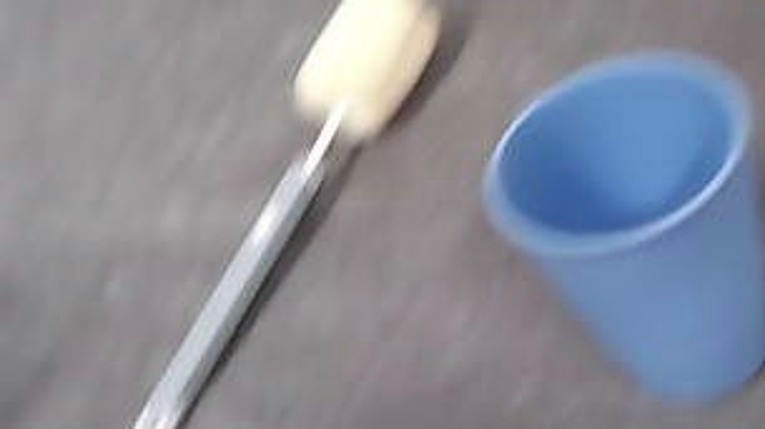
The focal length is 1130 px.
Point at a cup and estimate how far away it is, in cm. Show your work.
Position in the image: (618, 184)
Endpoints: (607, 58), (641, 383)
Size in pixels = √((641 - 607)² + (383 - 58)²) = 327 px
True size ≈ 11.4 cm
Depth = focal length × true size / size in pixels = 1130 × 11.4 / 327 = 39.4 cm
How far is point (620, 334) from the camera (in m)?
0.374
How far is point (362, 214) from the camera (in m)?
0.547
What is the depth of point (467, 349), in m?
0.465
